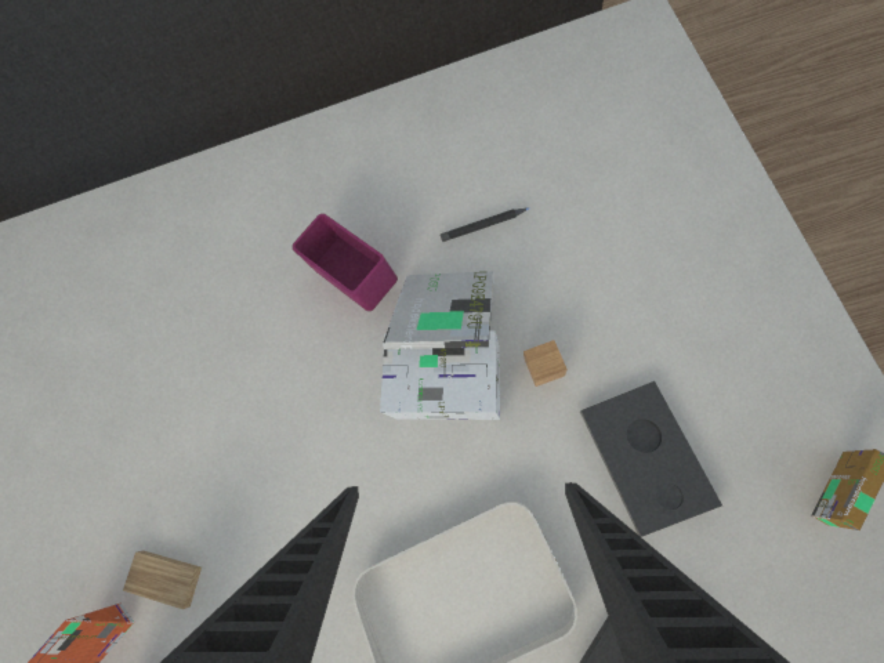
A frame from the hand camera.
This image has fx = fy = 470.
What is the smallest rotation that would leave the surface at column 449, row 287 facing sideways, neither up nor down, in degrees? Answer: 54
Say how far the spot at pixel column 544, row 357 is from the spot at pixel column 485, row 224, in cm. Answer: 16.1
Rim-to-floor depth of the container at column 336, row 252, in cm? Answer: 4.8
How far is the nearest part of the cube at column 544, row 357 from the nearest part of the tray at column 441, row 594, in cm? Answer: 10.5
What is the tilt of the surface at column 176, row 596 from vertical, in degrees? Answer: 90
